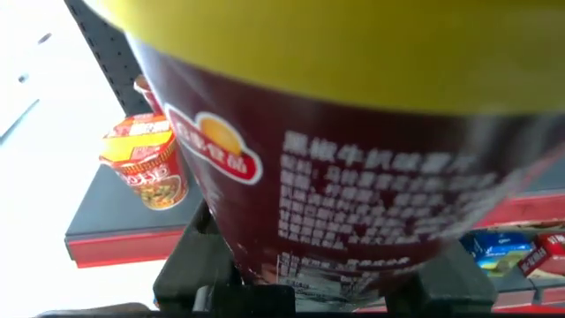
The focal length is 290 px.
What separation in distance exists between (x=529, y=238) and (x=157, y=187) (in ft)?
2.318

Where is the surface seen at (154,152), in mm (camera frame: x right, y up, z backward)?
(-136, 12, -315)

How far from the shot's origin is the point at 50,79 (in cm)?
177.9

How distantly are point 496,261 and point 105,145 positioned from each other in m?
0.744

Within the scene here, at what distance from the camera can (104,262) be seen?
0.372 metres

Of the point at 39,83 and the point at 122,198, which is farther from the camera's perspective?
the point at 39,83

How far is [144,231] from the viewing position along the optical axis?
0.363 metres

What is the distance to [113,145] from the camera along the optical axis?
1.058 feet

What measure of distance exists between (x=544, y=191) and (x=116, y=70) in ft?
2.186

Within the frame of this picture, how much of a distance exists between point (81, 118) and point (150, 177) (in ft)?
5.511

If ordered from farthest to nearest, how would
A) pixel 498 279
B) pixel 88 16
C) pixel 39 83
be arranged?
pixel 39 83 > pixel 498 279 > pixel 88 16

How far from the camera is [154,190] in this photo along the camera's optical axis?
34.7cm

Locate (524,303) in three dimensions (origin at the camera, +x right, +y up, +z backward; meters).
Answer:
(0.543, -0.313, -0.660)

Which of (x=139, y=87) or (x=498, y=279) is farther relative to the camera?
(x=498, y=279)

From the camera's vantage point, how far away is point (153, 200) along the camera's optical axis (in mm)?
365

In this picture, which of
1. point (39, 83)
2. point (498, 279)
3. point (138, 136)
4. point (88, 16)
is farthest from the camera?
point (39, 83)

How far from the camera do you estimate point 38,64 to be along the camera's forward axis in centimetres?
174.3

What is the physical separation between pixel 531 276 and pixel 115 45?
36.57 inches

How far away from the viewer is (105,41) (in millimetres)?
467

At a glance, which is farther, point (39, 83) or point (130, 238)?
point (39, 83)

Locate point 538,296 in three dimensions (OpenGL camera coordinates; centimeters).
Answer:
(56.4, -29.2, -64.9)

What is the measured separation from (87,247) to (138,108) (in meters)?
0.286

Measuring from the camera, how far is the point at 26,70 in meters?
1.671
